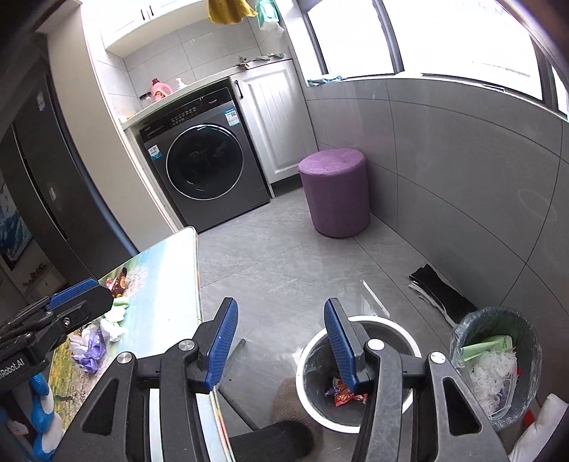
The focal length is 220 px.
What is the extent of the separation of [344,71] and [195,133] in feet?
3.007

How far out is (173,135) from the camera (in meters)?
1.038

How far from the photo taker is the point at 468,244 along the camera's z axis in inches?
19.94

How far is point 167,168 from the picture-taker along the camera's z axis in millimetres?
1139

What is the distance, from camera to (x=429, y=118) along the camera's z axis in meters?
0.448

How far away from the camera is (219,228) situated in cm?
143.3

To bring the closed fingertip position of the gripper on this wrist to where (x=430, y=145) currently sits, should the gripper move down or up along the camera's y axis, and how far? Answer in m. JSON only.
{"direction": "up", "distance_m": 0.353}

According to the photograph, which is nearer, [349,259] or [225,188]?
[349,259]

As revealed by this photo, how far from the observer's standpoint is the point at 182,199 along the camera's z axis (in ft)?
4.196

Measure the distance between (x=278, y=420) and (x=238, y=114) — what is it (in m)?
1.427

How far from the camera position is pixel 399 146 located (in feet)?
2.142

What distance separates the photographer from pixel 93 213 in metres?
1.051

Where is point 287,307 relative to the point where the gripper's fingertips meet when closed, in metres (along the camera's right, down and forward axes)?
(0.026, 0.193, 0.696)

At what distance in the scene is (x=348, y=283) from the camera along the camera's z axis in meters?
0.825

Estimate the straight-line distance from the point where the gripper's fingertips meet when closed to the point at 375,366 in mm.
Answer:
71

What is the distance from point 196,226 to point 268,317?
0.904 m

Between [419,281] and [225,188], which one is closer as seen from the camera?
[419,281]

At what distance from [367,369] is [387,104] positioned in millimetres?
832

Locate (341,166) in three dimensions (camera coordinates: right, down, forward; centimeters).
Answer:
(24.5, -32.9, 82.6)

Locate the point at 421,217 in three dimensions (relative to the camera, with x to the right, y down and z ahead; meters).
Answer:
(0.540, -0.116, 0.711)

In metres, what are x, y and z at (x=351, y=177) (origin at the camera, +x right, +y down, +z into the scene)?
(0.283, -0.282, 0.821)

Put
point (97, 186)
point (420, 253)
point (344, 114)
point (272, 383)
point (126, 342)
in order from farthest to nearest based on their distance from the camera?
point (97, 186), point (344, 114), point (420, 253), point (272, 383), point (126, 342)

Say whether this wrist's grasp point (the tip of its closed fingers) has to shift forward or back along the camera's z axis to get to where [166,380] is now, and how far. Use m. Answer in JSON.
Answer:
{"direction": "back", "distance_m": 0.074}

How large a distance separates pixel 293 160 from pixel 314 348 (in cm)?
126.9

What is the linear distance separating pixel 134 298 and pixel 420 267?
3.132 ft

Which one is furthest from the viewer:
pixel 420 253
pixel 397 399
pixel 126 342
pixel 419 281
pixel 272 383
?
pixel 420 253

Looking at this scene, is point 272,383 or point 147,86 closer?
point 272,383
